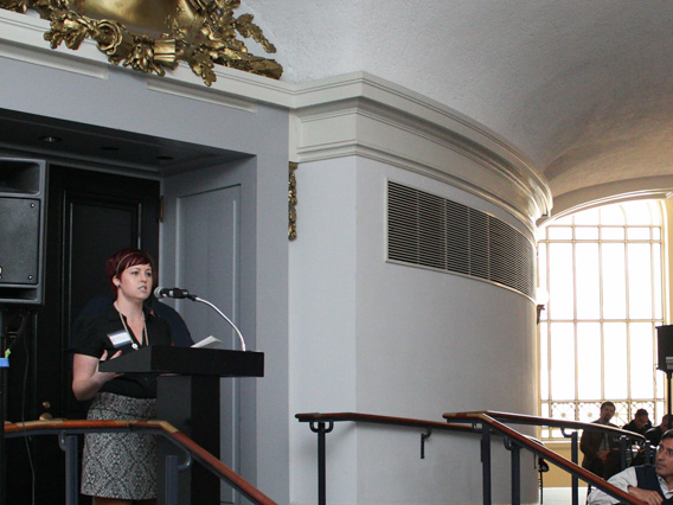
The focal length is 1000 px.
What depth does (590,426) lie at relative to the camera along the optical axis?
5.62 m

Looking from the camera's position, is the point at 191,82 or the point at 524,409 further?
the point at 524,409

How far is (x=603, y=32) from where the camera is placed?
6.75 meters

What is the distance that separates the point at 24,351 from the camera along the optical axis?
5218mm

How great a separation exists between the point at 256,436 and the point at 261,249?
1.04 m

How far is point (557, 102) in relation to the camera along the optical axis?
765cm

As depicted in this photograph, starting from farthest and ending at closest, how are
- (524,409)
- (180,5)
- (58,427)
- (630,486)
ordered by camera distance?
(524,409) → (180,5) → (630,486) → (58,427)

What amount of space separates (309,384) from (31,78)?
2121mm

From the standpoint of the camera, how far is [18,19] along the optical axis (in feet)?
15.6

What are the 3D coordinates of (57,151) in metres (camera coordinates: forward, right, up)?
(5.47, -1.44, 0.52)

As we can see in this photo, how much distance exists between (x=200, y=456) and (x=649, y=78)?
19.1ft

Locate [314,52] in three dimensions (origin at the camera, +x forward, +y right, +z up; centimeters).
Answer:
(586, -12, 114)

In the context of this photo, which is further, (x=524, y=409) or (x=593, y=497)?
(x=524, y=409)

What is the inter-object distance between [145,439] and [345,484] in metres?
1.96

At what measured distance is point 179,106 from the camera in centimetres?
535

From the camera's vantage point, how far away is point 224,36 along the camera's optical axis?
559 centimetres

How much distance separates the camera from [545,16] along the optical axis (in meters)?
6.38

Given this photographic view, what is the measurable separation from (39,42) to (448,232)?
2660 mm

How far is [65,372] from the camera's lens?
5.28m

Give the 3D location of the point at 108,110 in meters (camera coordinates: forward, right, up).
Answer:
(5.08, -1.09, 0.68)

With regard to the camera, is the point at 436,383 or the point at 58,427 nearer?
the point at 58,427

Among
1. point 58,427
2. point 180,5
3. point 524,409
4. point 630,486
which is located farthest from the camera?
point 524,409

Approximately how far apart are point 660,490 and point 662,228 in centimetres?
1373
